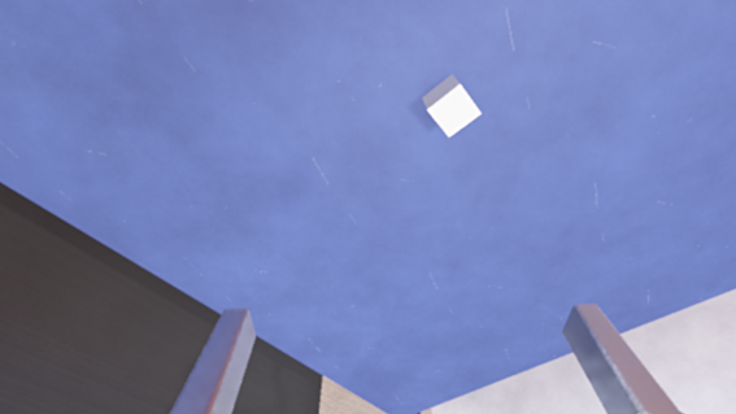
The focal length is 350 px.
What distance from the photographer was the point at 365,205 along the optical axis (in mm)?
311

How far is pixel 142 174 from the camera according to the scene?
0.955ft

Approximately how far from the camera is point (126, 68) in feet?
0.794

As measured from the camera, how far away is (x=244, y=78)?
9.70 inches

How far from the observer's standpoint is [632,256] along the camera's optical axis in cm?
35.0

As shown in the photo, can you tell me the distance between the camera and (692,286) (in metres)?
0.377

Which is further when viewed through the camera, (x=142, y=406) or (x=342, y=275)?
(x=142, y=406)

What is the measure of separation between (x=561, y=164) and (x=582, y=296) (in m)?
0.181

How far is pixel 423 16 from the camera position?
0.733 ft

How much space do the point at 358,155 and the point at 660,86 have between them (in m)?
0.228

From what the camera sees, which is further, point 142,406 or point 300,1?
point 142,406

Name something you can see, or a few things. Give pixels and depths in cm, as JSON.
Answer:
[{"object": "block", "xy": [451, 105], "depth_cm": 23.2}]

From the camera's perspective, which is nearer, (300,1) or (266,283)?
(300,1)

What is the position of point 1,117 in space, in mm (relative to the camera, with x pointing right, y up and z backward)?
(-268, 66, -262)

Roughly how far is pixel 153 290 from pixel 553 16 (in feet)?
1.989

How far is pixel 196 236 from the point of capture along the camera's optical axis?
33.0 centimetres

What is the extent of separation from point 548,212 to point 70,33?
38.5 cm

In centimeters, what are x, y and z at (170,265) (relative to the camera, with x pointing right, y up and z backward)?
(-19.3, -5.6, -35.1)
